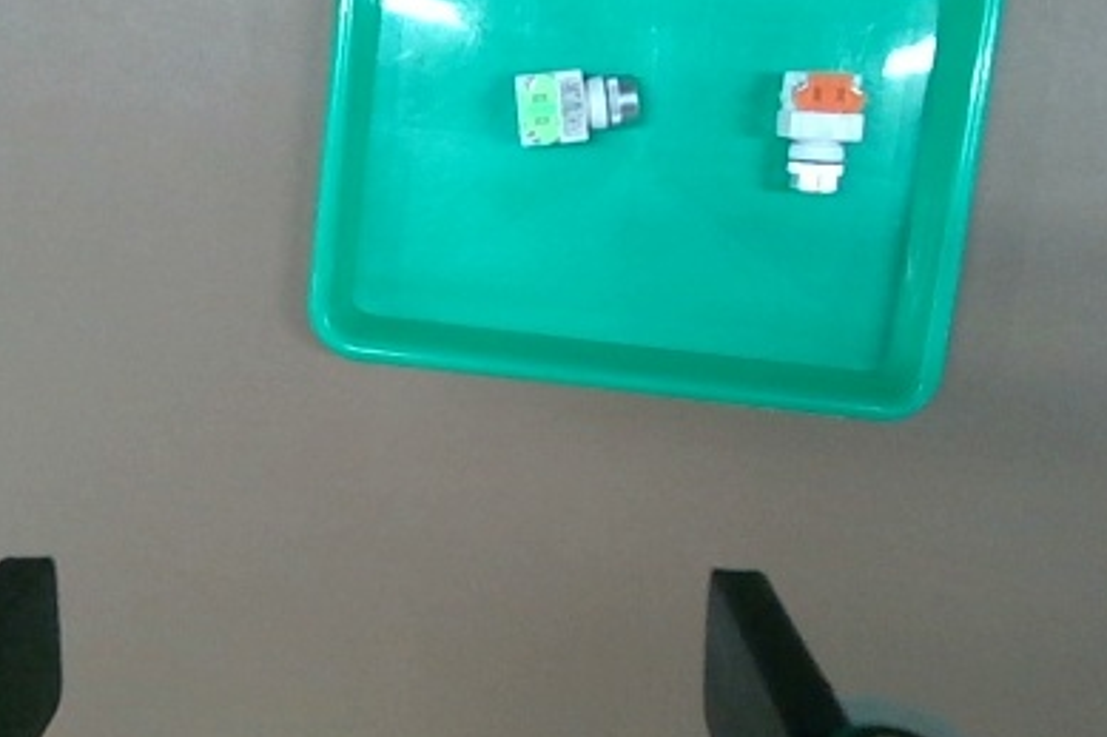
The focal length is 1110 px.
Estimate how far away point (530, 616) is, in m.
0.631
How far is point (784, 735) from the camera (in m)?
0.115
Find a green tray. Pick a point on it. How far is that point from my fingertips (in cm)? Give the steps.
Where the fingertips would meet: at (383, 634), depth ≈ 16.4 cm
Green tray: at (650, 260), depth ≈ 60.3 cm
Forward = object depth - fingertip depth = 60.3 - 16.4 = 43.9 cm
Right of the fingertips ≈ 11.8 cm
Down from the fingertips ≈ -3.9 cm
Distance = √(forward² + right² + down²) = √(43.9² + 11.8² + (-3.9)²) = 45.6 cm
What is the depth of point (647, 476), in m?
0.618
